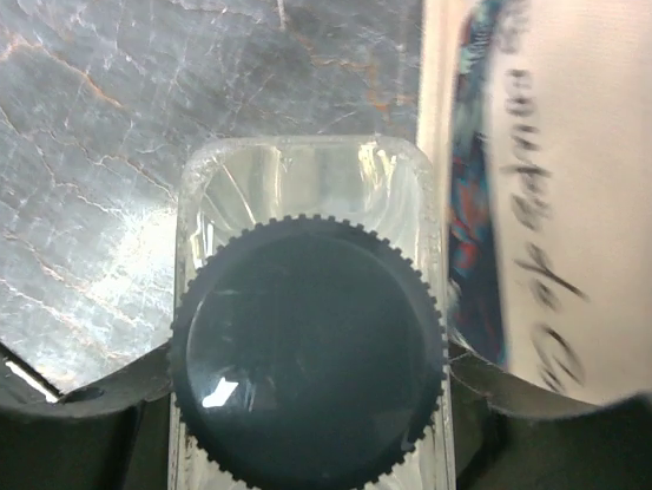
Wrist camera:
depth to pixel (92,124):
12in.
farther object (pixel (136,413) | pixel (307,15)):
Pixel (307,15).
camera range to pixel (14,370):
13in.
pixel (259,30) distance to camera:
12in.
lens-to-pixel (248,78) distance:
12in.
pixel (322,117) z-depth:
12in.
distance pixel (307,15) to pixel (136,413):
11in.
